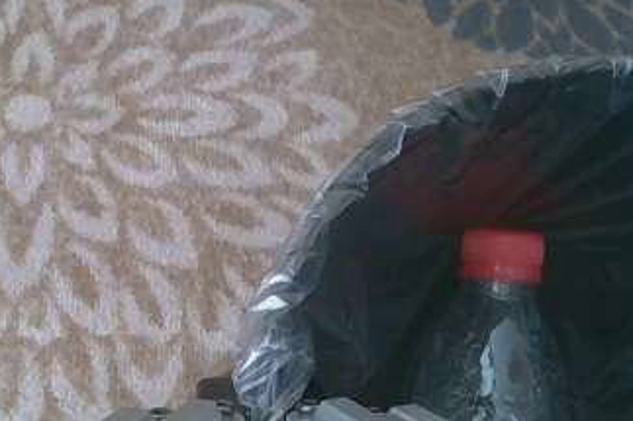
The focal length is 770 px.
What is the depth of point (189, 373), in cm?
46.1
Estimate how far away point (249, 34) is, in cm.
58.2
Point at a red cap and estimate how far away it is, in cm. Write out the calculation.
Location: (494, 253)
Opposite edges: (460, 252), (543, 259)
Size in the image = √((543 − 460)² + (259 − 252)²) = 83 px
Real size ≈ 2.6 cm
Depth = focal length × real size ÷ size in the image = 770 × 2.6 ÷ 83 = 24.1 cm
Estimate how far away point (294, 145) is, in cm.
54.2
